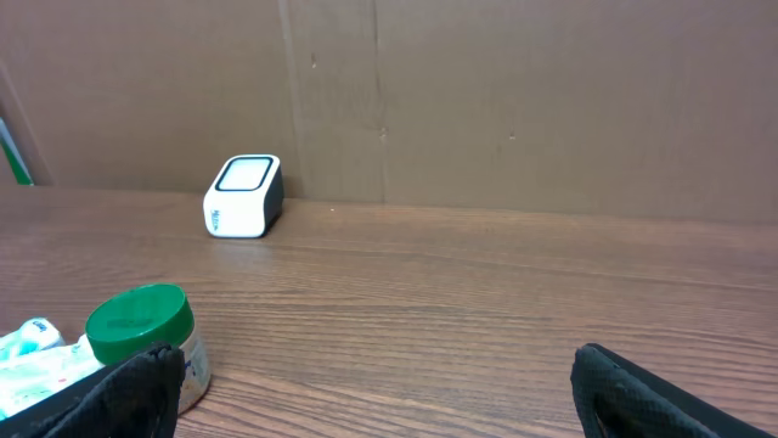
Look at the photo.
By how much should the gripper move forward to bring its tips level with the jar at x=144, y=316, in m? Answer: 0.151 metres
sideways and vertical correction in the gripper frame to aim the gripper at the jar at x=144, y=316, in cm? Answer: Left 17.3 centimetres and down 10.9 centimetres
